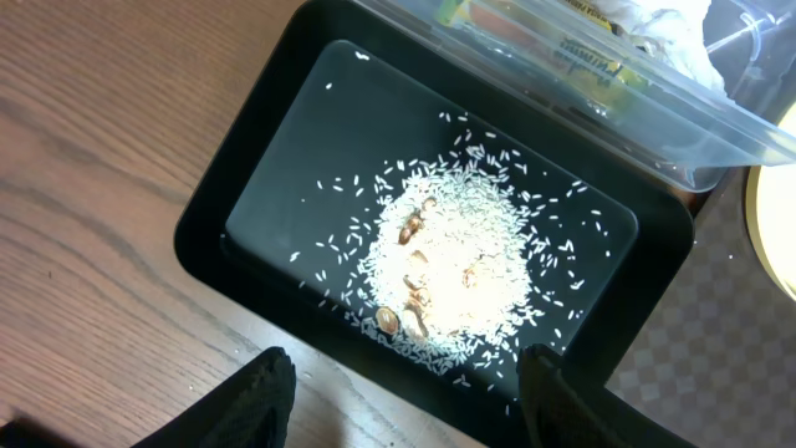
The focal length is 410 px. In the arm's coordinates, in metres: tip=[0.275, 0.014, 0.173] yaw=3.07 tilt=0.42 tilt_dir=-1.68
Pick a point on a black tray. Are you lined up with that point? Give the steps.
Black tray: at (258, 217)
Going straight down, the gripper lands at: (395, 264)
Gap right in the picture ≈ -0.094 m
Gap up in the picture ≈ 0.031 m
Picture right, in the arm's axes = (cos(yaw), sin(yaw)) = (cos(3.07), sin(3.07)) = (-0.997, 0.072)
Picture up, in the arm's axes = (-sin(yaw), cos(yaw)) = (-0.072, -0.997)
Move = gap right * picture right + gap up * picture up = -0.094 * (-0.997, 0.072) + 0.031 * (-0.072, -0.997) = (0.091, -0.038) m
Goal = tip + move = (0.275, 0.014) + (0.091, -0.038) = (0.366, -0.024) m
Distance to move = sqrt(0.091^2 + (-0.038)^2) = 0.099 m
Lined up (within 0.02 m)? 0.099 >= 0.02, so no
